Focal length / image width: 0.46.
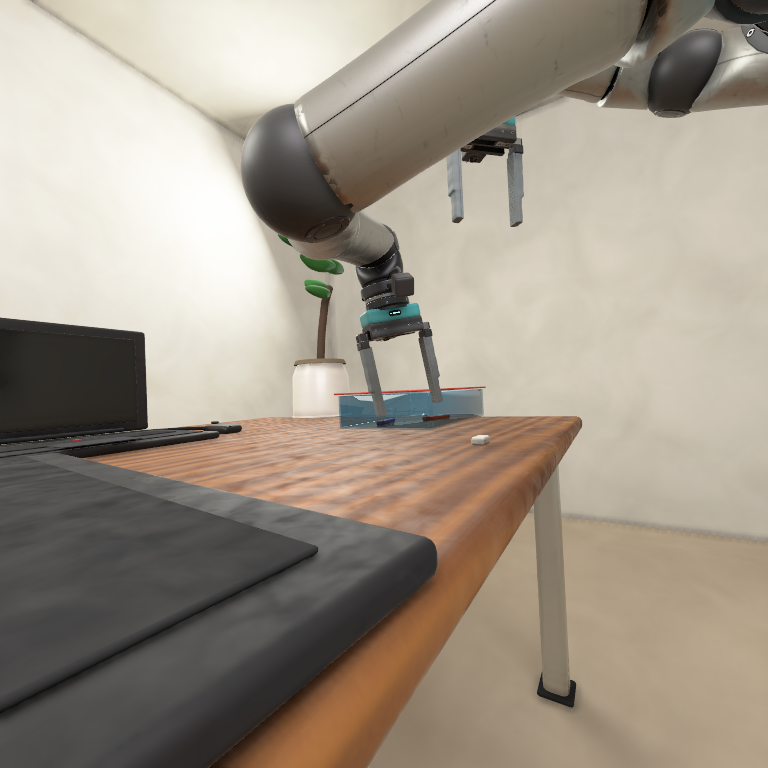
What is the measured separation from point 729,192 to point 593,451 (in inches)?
59.80

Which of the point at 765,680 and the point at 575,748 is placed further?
the point at 765,680

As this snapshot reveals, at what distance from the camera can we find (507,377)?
2519 mm

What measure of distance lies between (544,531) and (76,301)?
2120mm

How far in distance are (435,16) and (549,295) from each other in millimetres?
2426

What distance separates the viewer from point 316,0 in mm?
1687

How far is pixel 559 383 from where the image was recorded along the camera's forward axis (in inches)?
92.72

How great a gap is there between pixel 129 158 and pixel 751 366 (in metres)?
3.350

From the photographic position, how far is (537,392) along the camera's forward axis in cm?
242.2

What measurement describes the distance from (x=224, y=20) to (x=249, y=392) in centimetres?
192.1

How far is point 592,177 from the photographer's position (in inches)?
88.65

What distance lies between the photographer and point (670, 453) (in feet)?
6.792

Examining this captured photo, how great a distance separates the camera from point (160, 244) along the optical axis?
6.769 ft

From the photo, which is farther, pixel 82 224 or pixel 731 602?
pixel 82 224

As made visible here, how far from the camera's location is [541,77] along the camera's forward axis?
0.709ft

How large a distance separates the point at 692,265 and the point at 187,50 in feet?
9.339

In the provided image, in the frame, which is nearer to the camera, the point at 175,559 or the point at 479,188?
the point at 175,559

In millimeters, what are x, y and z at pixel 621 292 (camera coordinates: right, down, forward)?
(1377, -530, 2181)

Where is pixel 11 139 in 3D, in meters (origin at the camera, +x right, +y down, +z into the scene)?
(-1.544, -1.014, 1.560)

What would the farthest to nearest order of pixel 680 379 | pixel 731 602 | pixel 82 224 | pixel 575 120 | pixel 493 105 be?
pixel 575 120 > pixel 680 379 > pixel 82 224 > pixel 731 602 > pixel 493 105

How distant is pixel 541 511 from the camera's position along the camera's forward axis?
1011 millimetres

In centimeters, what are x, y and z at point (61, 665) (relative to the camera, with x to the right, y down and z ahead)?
(-9.2, 8.0, 10.7)

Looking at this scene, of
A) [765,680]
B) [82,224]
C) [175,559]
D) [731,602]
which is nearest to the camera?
[175,559]
